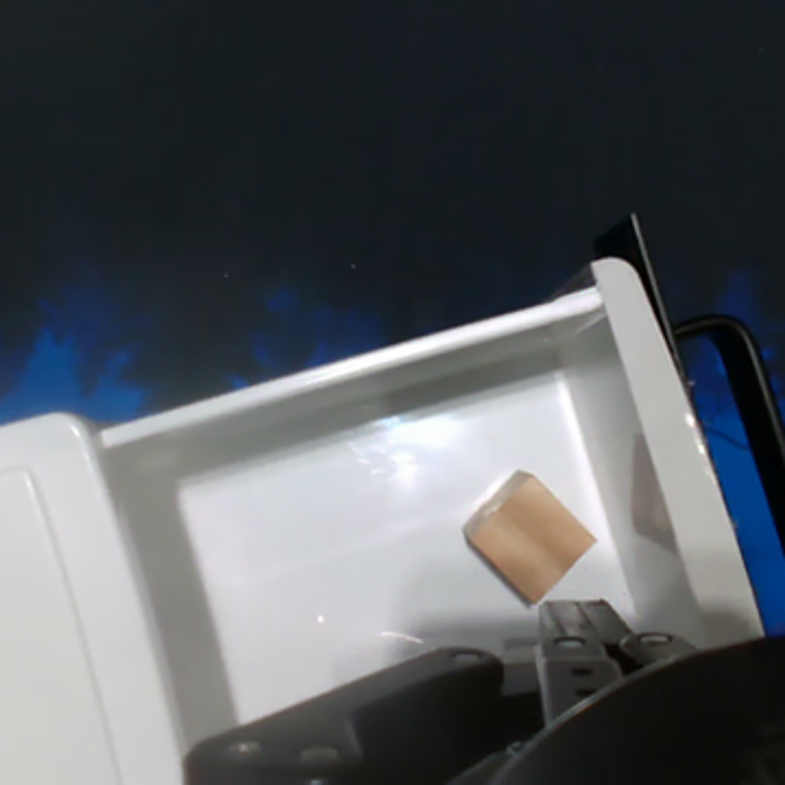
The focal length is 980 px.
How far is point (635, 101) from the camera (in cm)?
45.2
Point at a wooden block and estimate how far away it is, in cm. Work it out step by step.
Pixel: (522, 530)
Edge pixels: (491, 499), (565, 573)
Span in pixels = sqrt((565 - 491)^2 + (573 - 499)^2) = 105 px
True span: about 3.3 cm
Depth = focal length * true span / span in pixels = 980 * 3.3 / 105 = 30.8 cm
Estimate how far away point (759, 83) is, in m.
0.453
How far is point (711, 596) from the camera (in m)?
0.260
